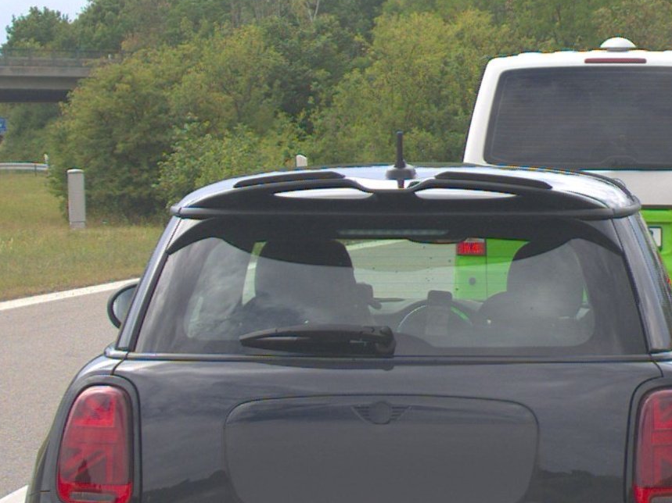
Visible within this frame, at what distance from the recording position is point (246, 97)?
62.5 meters

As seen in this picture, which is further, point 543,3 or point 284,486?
point 543,3

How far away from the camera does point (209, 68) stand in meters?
61.7

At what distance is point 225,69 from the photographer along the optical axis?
68150mm

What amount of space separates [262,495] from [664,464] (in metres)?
0.87

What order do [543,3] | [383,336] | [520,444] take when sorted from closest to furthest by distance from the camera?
[520,444] → [383,336] → [543,3]

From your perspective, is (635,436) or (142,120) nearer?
(635,436)

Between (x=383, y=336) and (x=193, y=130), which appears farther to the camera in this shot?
(x=193, y=130)

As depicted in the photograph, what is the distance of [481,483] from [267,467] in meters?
0.48

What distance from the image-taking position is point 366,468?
5.89 meters

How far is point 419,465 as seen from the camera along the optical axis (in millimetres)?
5822

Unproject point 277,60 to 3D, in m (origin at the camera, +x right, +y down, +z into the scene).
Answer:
(-1.50, -4.85, 68.68)

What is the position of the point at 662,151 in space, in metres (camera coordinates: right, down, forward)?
(2.07, -0.63, 16.89)

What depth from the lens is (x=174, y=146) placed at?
6147cm

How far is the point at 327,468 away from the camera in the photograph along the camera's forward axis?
5.90 metres

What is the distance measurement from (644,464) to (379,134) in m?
47.9

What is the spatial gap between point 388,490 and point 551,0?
65.6 meters

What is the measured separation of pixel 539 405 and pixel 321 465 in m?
0.49

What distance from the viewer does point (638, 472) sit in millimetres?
5685

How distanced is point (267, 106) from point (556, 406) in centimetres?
6326

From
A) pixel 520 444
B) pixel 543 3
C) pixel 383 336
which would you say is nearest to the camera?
pixel 520 444

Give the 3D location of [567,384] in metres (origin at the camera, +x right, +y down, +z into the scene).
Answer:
(0.51, 0.29, 5.87)

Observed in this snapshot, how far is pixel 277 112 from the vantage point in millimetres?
69461
